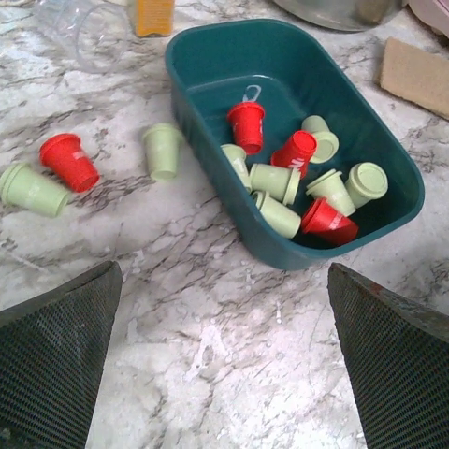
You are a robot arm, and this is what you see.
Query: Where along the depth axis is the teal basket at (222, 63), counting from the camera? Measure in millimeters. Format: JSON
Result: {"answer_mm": 379}
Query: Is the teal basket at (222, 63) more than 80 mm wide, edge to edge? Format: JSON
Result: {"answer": true}
